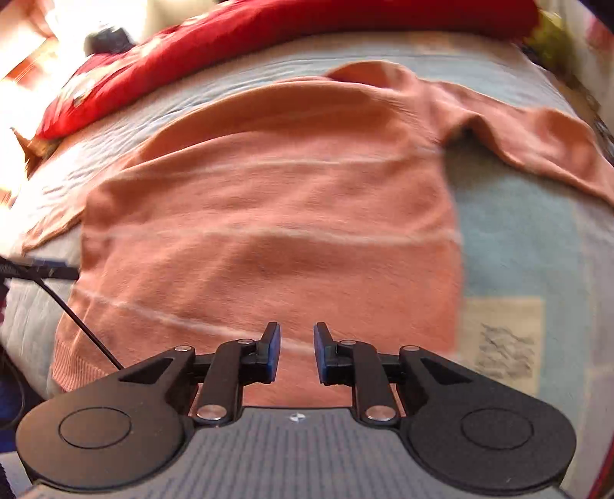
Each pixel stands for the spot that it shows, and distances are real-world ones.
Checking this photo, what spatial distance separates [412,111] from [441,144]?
5.1 cm

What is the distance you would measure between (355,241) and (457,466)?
0.650ft

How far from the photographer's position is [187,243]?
267mm

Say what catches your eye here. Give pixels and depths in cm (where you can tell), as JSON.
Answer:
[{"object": "black cable", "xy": [77, 322]}, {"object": "sweater", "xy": [276, 230], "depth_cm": 24.7}]

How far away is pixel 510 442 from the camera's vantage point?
37mm

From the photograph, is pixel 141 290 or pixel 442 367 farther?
pixel 141 290

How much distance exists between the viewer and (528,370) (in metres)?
0.151

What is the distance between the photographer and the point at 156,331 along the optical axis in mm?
233

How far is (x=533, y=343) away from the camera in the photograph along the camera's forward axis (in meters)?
0.158

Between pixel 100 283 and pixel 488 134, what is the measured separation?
463 mm

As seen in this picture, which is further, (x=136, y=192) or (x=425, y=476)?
(x=136, y=192)

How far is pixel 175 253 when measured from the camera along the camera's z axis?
0.265 metres

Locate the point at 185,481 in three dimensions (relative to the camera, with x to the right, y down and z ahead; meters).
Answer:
(-0.019, 0.037, 0.035)

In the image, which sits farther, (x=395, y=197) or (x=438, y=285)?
(x=395, y=197)

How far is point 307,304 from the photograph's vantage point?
21.4 cm

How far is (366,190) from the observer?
9.59 inches

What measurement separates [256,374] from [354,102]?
11.98 inches

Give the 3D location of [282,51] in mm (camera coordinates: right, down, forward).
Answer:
(-33, -446, 477)
